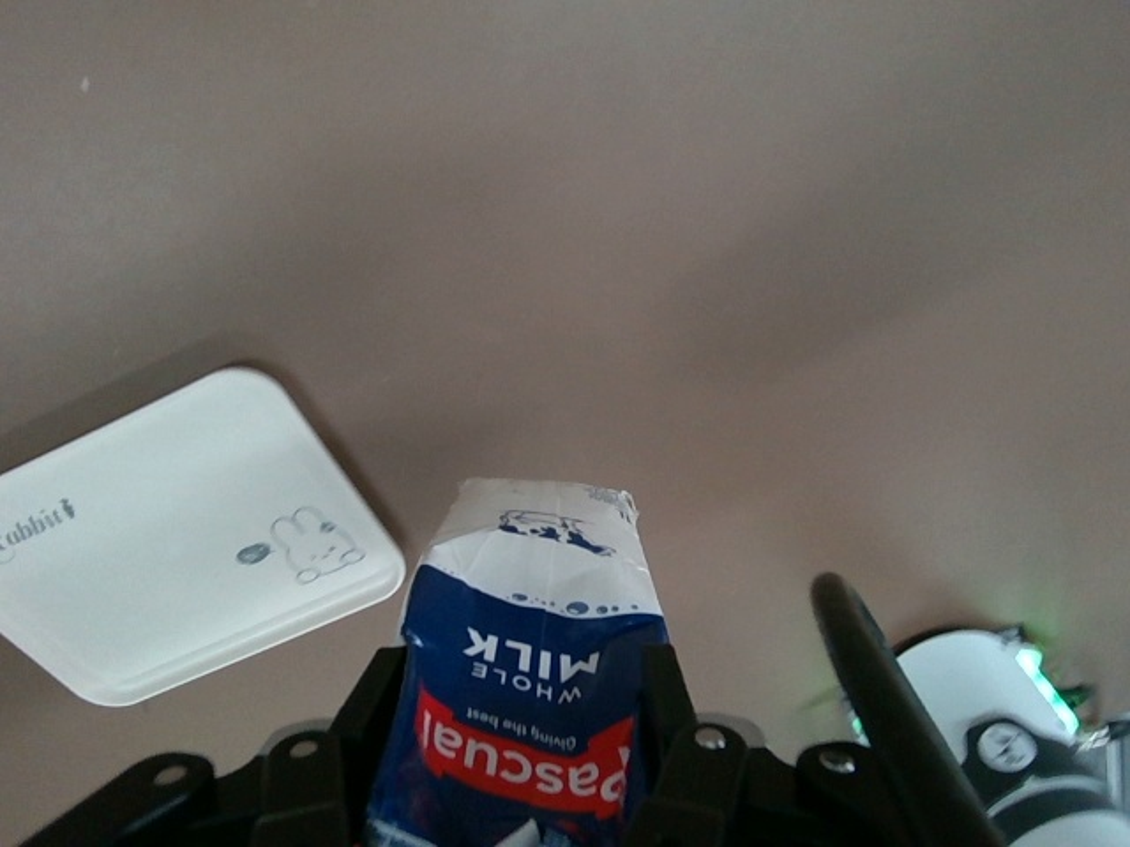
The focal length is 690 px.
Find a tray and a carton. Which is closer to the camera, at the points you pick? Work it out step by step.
Tray: pixel (159, 565), depth ~ 51.8 cm
Carton: pixel (530, 680), depth ~ 12.8 cm
Compare the depths: 12.8 < 51.8
Answer: carton
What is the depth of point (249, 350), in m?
0.449
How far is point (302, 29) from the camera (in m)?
0.369
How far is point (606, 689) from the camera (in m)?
0.131
